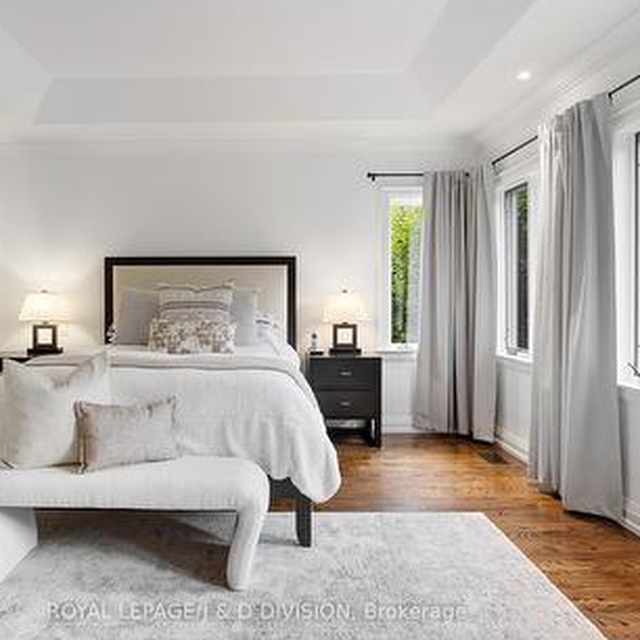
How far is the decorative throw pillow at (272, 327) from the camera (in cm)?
485.2
